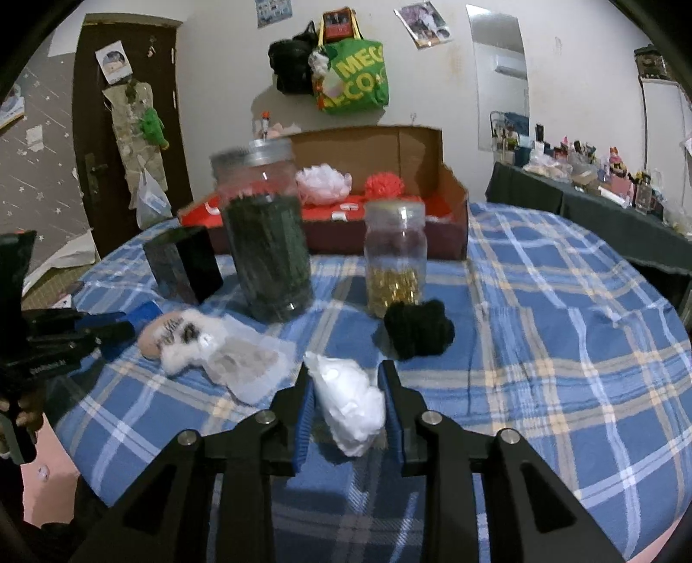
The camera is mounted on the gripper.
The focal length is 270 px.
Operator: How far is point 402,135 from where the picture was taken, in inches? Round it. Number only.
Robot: 16
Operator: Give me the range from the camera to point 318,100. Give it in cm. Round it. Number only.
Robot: 95
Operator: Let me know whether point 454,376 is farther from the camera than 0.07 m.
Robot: yes
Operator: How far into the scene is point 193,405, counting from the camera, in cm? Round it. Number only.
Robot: 13
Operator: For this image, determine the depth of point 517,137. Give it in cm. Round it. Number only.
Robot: 88
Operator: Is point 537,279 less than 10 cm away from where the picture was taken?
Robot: no
